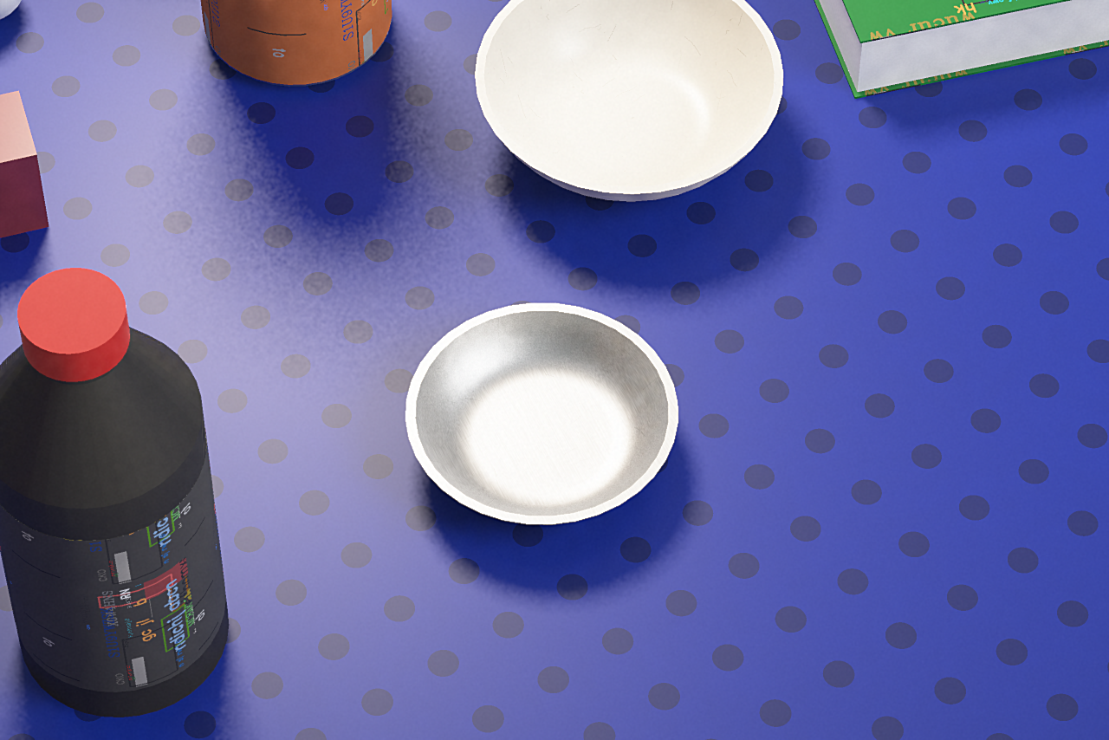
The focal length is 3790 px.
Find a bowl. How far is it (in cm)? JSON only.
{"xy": [629, 91], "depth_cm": 130.6}
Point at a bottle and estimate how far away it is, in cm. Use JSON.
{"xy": [107, 505], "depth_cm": 107.1}
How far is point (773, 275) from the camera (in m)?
1.264
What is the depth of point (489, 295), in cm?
125.9
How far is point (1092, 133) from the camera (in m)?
1.301
